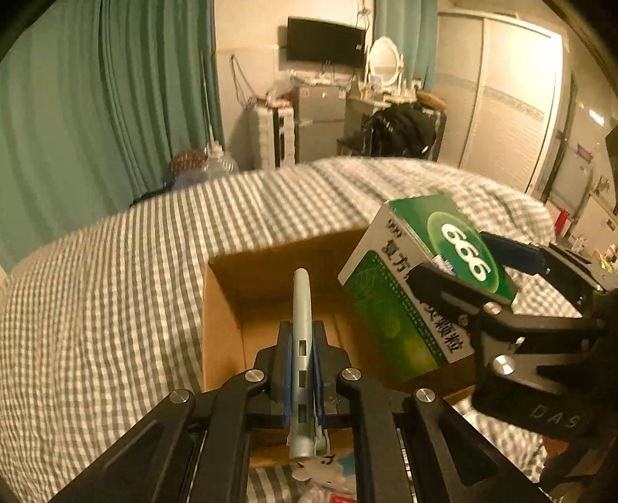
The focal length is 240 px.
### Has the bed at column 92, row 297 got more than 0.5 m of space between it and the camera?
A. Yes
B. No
B

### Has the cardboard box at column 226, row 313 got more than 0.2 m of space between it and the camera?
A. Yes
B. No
A

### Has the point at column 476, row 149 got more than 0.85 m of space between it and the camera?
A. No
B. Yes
B

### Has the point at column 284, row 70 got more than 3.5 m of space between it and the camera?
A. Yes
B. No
B

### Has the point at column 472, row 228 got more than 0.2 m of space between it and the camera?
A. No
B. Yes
A

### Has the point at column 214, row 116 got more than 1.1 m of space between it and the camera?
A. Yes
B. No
A

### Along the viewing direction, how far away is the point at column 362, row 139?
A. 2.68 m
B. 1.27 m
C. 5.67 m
B

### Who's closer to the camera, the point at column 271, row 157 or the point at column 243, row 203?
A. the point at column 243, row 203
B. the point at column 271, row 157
A

